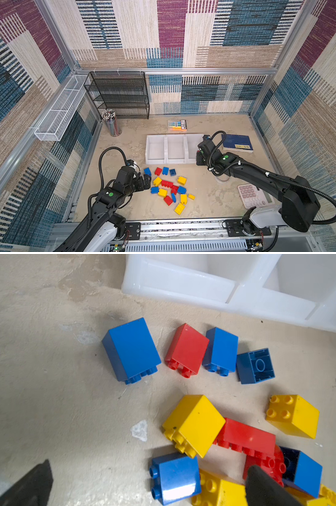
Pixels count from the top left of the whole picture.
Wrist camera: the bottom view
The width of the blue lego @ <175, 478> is 4 centimeters.
